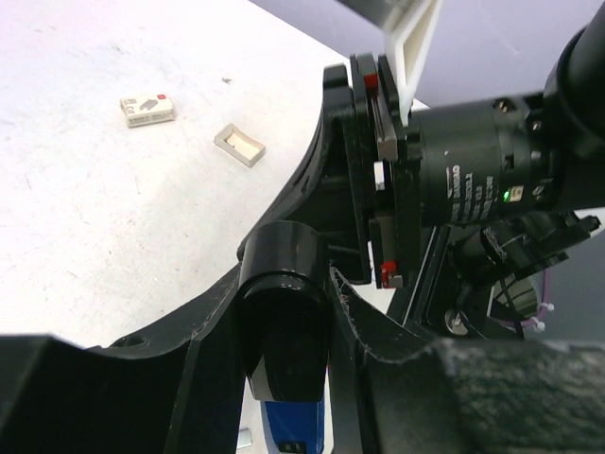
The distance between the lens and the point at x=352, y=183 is 156 mm.
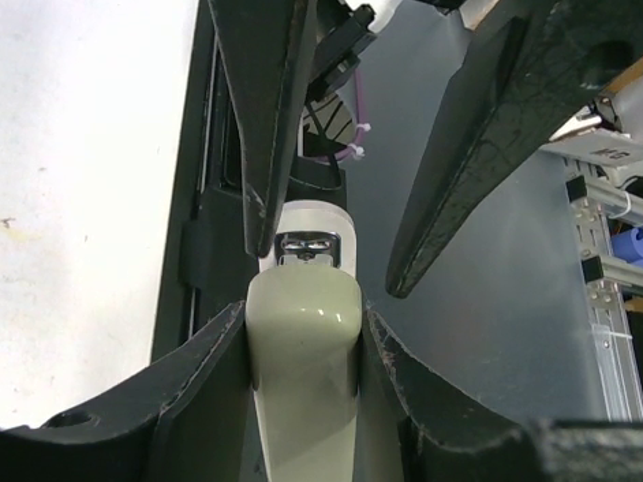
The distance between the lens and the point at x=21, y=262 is 353 mm.
